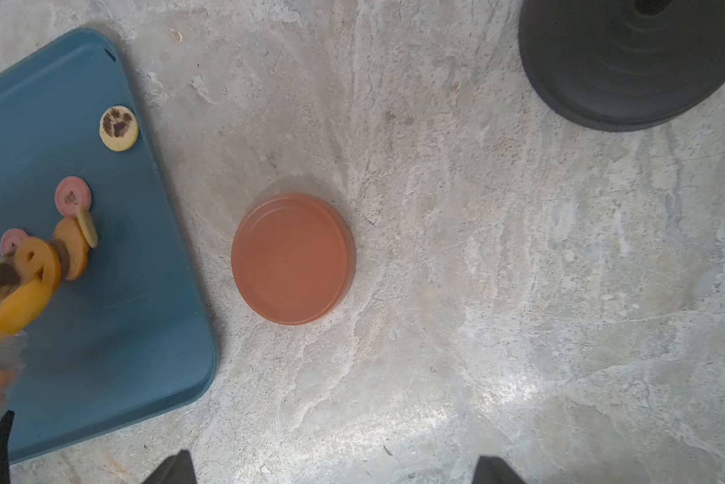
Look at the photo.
Query: For a two-finger grasp, how wide is the round red-brown lid?
Result: 8.5cm
Query: Give me the depth of the round red-brown lid.
Result: 25.8cm
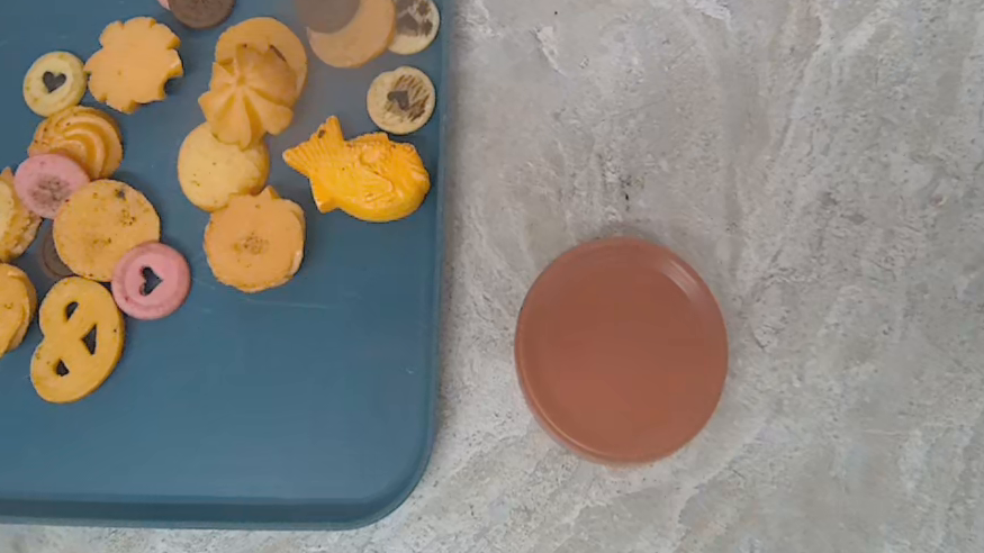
Query: For a two-finger grasp, how wide is the orange lid?
Result: 8.2cm
Query: Give me the depth of the orange lid.
Result: 29.9cm
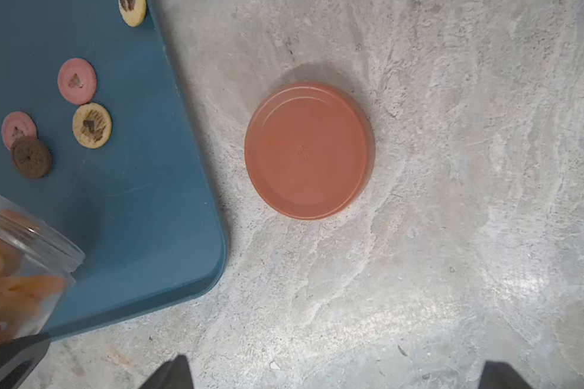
Query: For a two-finger grasp, how wide is the lid near [310, 139]?
Result: 8.4cm
Query: Give me the depth of the lid near [310, 139].
Result: 25.4cm
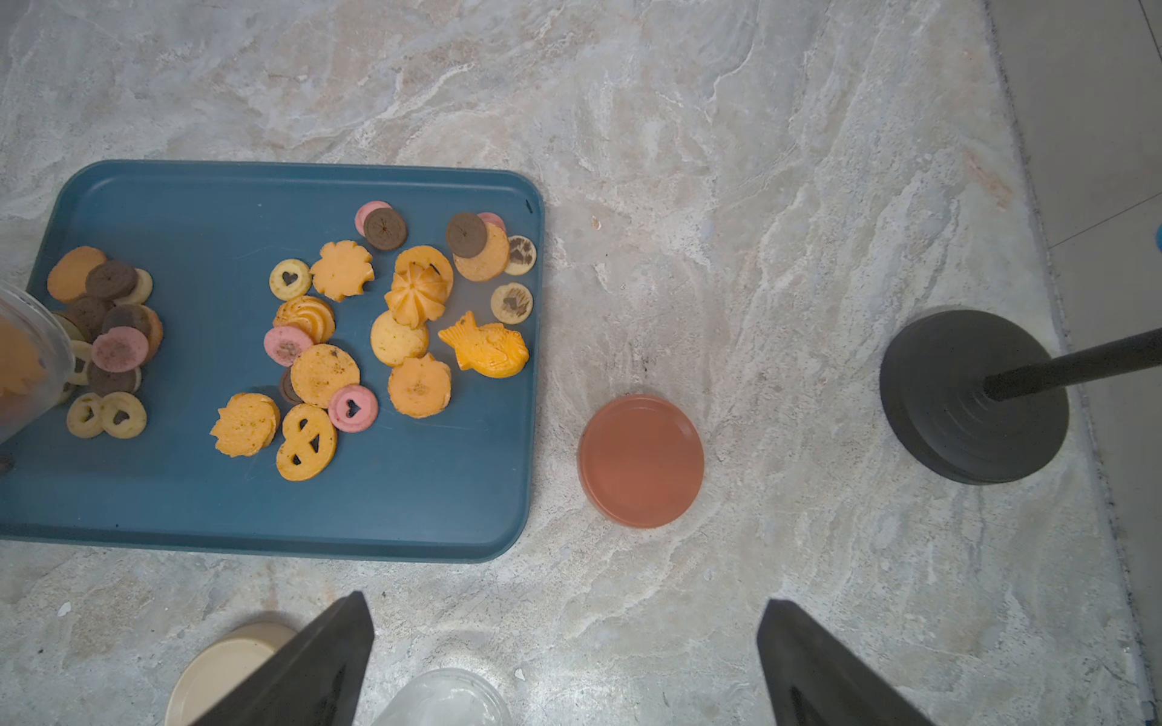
Query: For a two-finger grasp, how wide is the terracotta lid near [639, 455]?
Result: 8.3cm
Query: Give me the depth of the terracotta lid near [639, 455].
Result: 26.9cm
